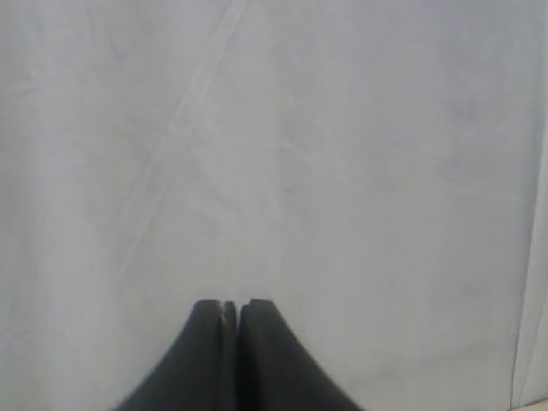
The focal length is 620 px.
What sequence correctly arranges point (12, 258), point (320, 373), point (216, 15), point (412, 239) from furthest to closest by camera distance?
point (412, 239) > point (216, 15) > point (12, 258) > point (320, 373)

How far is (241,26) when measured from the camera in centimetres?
71.3

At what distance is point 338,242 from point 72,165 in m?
0.353

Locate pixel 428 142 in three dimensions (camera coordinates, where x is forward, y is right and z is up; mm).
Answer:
(864, 209, 85)

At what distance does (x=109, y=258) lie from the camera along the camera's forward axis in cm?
65.9

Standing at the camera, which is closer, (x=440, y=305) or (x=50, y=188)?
(x=50, y=188)

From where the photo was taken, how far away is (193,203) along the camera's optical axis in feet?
2.308

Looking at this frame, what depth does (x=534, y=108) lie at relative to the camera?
93.7cm

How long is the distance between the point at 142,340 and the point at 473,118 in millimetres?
544

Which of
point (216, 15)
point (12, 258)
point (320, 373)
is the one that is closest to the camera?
point (320, 373)

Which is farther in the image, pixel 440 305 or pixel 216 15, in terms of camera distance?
pixel 440 305

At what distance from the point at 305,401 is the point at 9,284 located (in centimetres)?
58.9

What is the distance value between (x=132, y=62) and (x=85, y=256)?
20.9 cm

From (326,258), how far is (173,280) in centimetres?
21.1

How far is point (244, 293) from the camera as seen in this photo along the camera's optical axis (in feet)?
2.460

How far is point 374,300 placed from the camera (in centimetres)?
85.2

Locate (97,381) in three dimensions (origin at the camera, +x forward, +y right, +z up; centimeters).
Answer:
(66.5, -19.0, -18.9)

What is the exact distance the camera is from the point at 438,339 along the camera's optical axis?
3.003 feet

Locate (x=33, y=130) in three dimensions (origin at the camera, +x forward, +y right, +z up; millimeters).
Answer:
(604, -236, 74)

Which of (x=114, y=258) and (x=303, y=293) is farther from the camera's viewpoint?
(x=303, y=293)

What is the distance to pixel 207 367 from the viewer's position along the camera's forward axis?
88 millimetres

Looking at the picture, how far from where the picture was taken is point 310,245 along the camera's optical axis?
2.598 feet

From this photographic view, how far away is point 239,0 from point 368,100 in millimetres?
214
